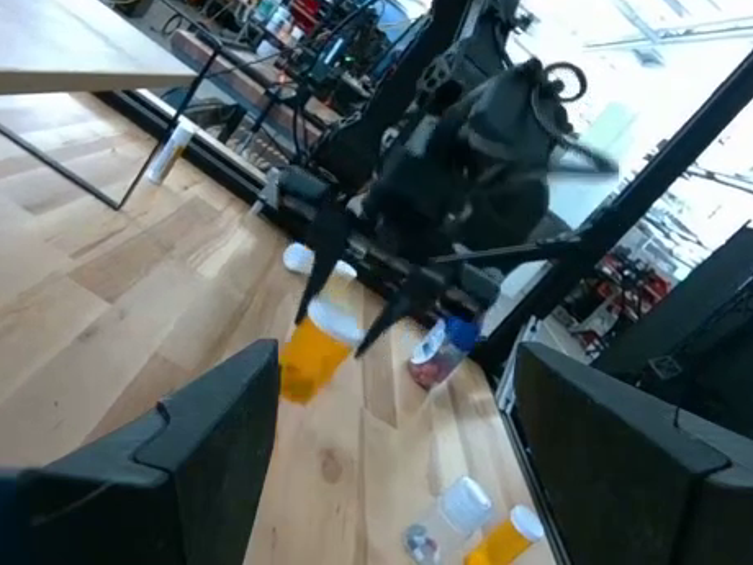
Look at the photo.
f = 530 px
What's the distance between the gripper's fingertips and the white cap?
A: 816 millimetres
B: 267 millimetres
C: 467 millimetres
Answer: B
